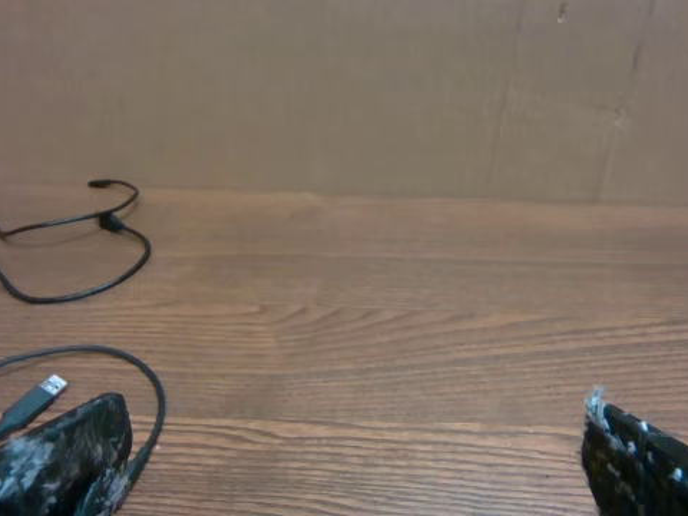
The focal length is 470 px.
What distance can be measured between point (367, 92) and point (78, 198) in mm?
387

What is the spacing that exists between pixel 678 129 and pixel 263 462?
2.013ft

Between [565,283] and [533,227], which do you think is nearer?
[565,283]

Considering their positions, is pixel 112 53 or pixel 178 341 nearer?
pixel 178 341

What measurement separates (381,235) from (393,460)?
0.283m

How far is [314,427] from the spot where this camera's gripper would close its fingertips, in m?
0.215

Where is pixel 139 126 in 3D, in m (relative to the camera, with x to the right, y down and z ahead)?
(-0.258, -0.166, 0.599)

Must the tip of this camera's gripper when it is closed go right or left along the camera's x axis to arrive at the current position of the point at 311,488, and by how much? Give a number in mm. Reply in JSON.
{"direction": "left", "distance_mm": 21}

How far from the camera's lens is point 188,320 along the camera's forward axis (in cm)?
38.8

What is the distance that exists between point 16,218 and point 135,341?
306mm

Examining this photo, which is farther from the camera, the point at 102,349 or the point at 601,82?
the point at 601,82

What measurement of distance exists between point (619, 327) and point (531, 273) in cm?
9.7

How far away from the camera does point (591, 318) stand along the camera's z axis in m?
0.391

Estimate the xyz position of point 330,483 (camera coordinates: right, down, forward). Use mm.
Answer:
(-7, 128, 263)

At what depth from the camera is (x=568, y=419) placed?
11.78 inches

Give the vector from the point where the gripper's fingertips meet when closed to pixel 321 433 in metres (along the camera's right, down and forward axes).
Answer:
(-0.017, 0.076, 0.196)

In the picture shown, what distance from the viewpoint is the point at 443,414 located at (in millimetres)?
303

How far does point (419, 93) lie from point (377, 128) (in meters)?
0.065

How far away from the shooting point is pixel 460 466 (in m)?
0.271

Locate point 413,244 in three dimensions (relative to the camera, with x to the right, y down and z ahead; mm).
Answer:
(76, -15, 502)

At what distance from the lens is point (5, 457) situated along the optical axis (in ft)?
0.221

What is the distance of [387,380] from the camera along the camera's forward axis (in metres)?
0.330

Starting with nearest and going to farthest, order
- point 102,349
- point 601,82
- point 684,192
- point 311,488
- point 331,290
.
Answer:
point 311,488
point 102,349
point 331,290
point 601,82
point 684,192

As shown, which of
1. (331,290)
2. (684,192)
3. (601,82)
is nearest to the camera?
(331,290)

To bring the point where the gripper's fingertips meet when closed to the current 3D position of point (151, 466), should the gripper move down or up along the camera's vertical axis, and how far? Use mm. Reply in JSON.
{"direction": "down", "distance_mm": 87}

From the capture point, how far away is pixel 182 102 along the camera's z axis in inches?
22.82

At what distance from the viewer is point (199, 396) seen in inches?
12.50
